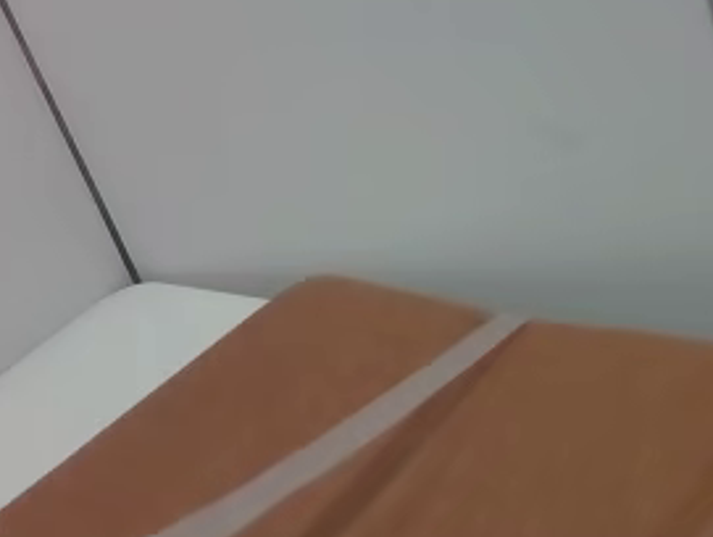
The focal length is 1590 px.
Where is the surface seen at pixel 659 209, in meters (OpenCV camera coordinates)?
(0.129, -0.025, 0.676)

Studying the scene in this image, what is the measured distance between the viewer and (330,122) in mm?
787

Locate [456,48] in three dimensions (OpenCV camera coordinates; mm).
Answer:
(44, -97, 698)

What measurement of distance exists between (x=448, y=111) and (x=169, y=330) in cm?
25.2

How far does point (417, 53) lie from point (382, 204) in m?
0.103

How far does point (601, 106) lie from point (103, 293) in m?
0.416

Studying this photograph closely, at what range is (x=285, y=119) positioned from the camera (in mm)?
810

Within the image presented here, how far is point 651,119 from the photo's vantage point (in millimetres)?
652

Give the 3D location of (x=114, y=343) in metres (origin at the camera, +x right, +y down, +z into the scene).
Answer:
(-0.138, 0.043, 0.908)

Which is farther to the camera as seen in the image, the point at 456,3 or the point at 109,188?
the point at 109,188

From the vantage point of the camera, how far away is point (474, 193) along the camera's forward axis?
74.3cm

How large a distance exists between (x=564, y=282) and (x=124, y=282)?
35.0cm

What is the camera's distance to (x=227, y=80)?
2.703 ft

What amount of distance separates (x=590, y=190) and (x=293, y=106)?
0.579ft

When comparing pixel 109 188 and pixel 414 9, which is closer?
pixel 414 9

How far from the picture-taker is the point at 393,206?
0.789 metres

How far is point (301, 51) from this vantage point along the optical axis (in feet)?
2.529

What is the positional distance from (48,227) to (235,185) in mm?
142

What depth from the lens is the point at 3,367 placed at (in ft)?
3.067

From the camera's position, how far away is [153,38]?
2.774 feet
